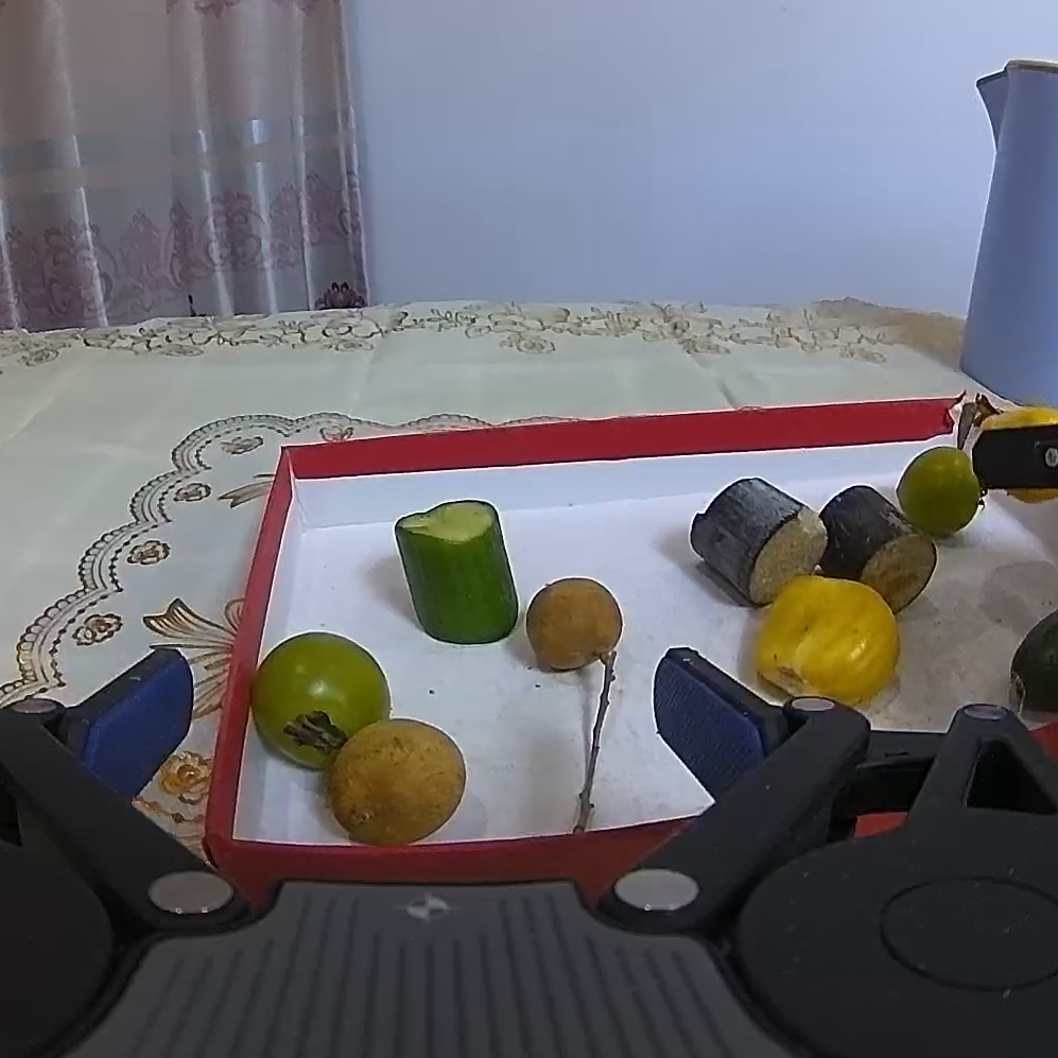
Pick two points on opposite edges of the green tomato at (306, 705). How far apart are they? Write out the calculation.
Physical span ≈ 3.5 cm
Edges: (264, 745), (365, 649)
Span in pixels = √((365 - 264)² + (745 - 649)²) = 139 px
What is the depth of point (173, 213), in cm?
101.8
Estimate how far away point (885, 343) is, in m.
0.512
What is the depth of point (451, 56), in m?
1.148
